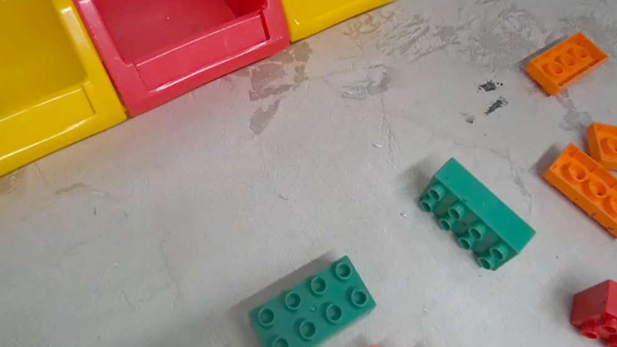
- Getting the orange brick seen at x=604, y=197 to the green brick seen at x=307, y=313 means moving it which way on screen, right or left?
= left
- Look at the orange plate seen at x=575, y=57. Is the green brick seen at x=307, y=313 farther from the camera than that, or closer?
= closer
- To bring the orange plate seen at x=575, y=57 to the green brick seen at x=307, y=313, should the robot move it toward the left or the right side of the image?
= left
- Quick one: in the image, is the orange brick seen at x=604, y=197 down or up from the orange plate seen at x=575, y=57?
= down
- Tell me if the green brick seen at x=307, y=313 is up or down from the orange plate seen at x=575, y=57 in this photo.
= down
